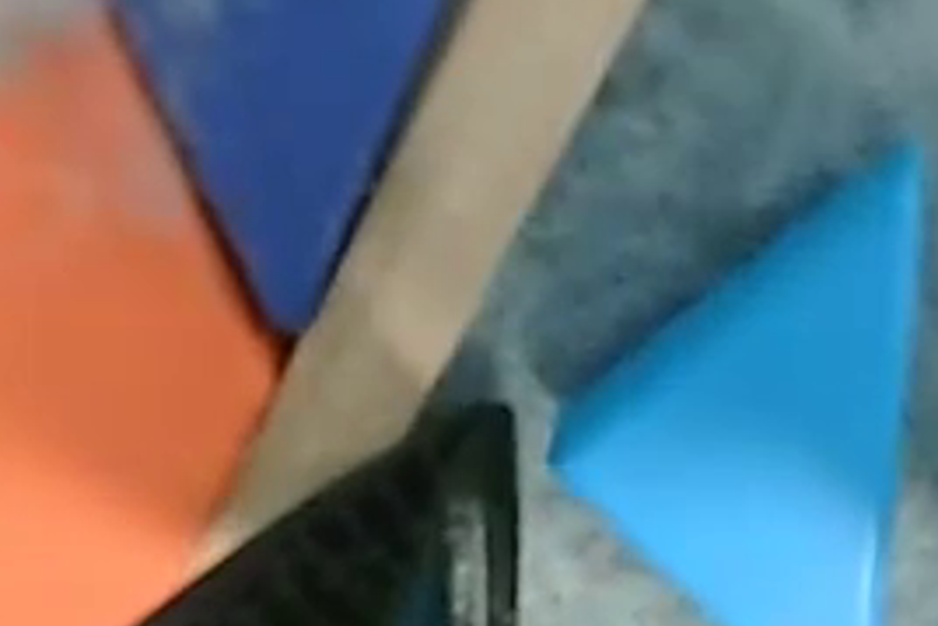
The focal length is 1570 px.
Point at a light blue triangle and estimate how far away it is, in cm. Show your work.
Location: (733, 442)
Edge pixels: (561, 418), (899, 454)
Span in pixels = sqrt((899 - 561)^2 + (454 - 418)^2) = 340 px
Real span ≈ 2.4 cm
Distance from the camera = focal length * real span / span in pixels = 1570 * 2.4 / 340 = 11.1 cm
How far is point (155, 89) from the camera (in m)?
0.102
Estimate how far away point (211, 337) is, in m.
0.107
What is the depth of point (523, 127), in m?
0.105
